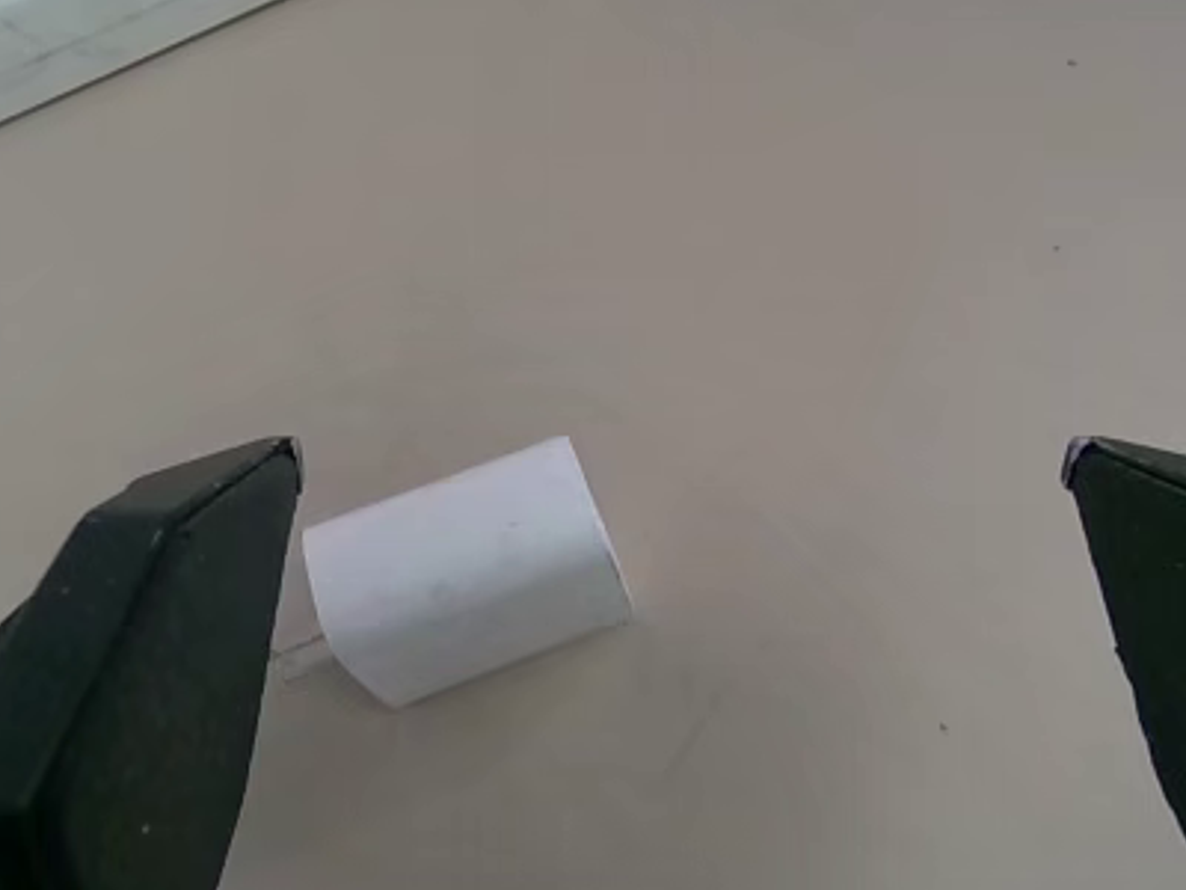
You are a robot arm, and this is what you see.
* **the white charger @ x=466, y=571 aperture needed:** 4.6 centimetres
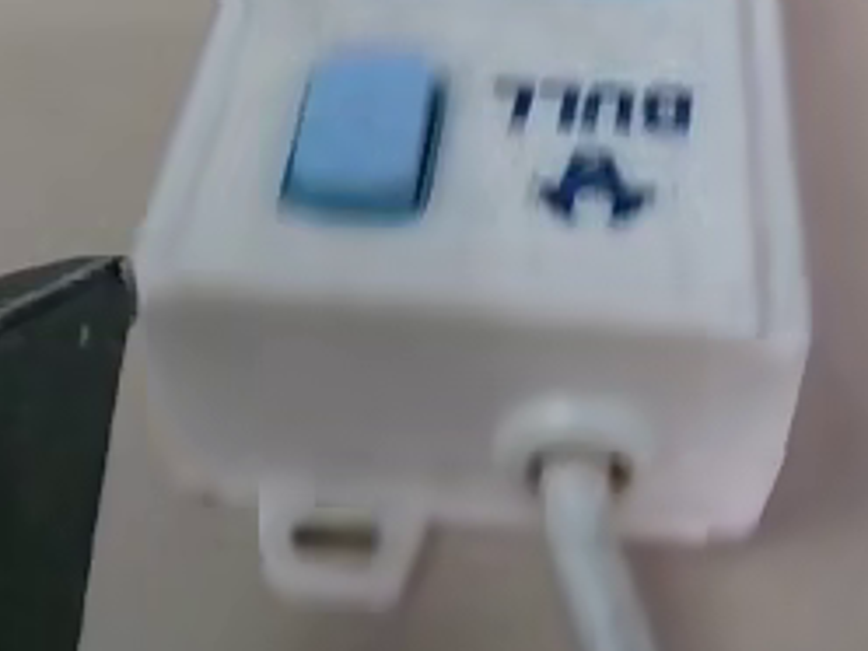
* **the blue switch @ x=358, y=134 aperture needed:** 1.3 centimetres
